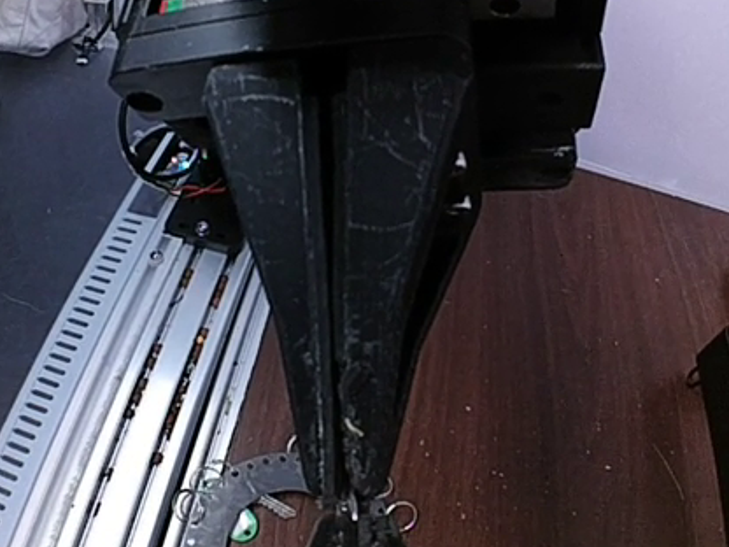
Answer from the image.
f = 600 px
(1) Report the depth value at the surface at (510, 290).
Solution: 0.527 m
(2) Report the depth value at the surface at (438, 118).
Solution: 0.091 m
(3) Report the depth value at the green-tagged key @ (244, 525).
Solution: 0.360 m
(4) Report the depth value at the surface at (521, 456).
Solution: 0.427 m
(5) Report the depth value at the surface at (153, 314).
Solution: 0.442 m
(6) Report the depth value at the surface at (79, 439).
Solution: 0.368 m
